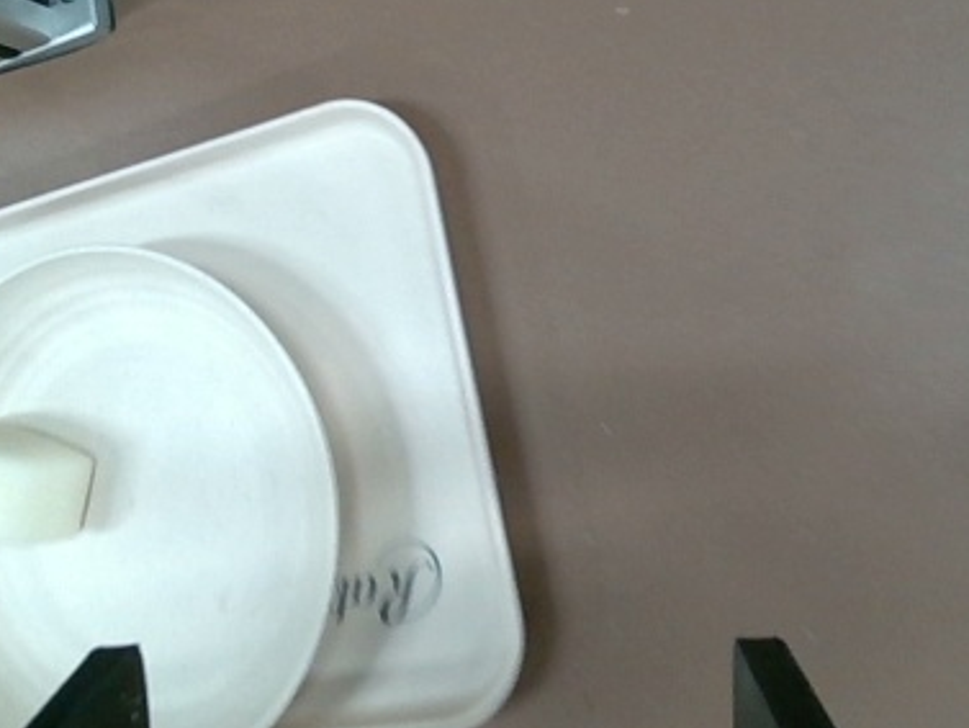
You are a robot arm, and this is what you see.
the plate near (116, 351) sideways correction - 5.5 inches left
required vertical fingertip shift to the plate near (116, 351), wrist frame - 0.5 inches up
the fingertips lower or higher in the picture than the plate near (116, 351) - lower
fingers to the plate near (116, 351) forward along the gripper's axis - 9.0 inches
